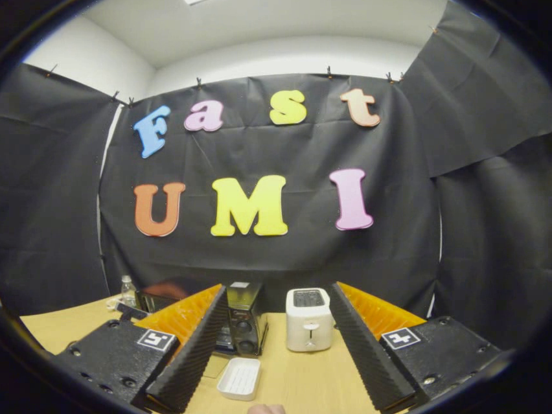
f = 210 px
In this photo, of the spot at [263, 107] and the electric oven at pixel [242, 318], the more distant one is the spot at [263, 107].
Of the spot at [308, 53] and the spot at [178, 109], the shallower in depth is the spot at [178, 109].
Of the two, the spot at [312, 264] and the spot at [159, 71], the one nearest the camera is the spot at [312, 264].
